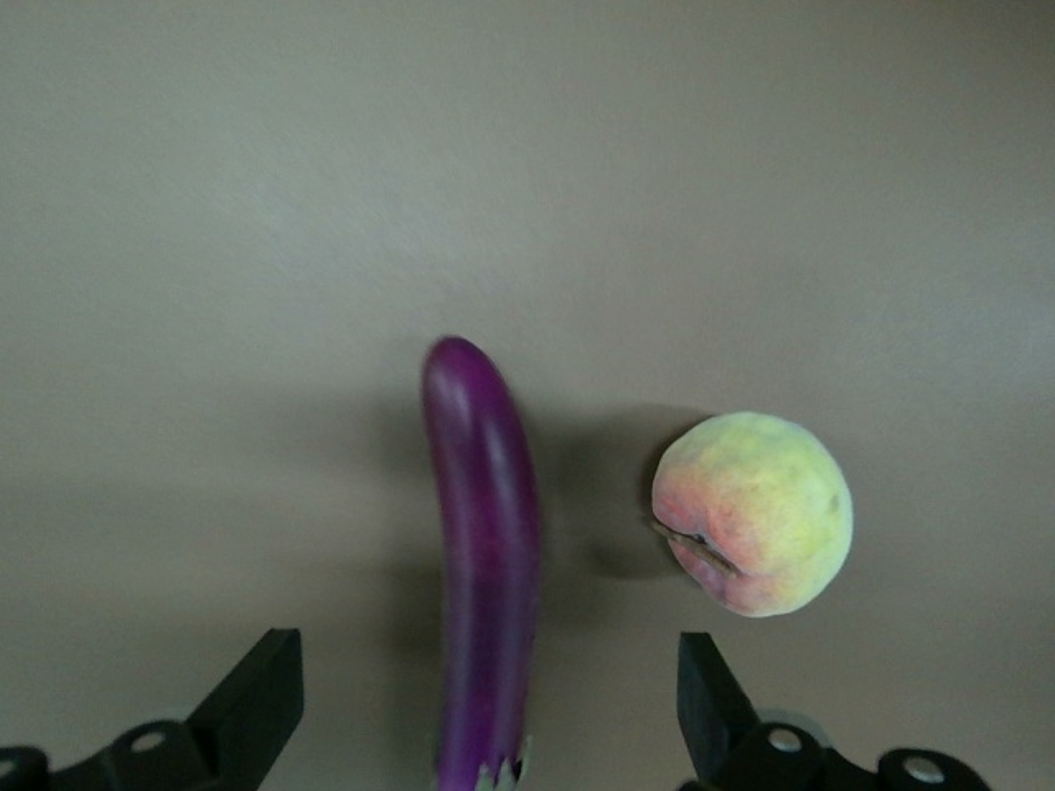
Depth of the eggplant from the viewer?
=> The eggplant sits about 25.2 cm away.
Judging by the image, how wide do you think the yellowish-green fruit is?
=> About 7.8 cm across.
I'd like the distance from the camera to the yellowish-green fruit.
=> It's about 23.3 cm away.
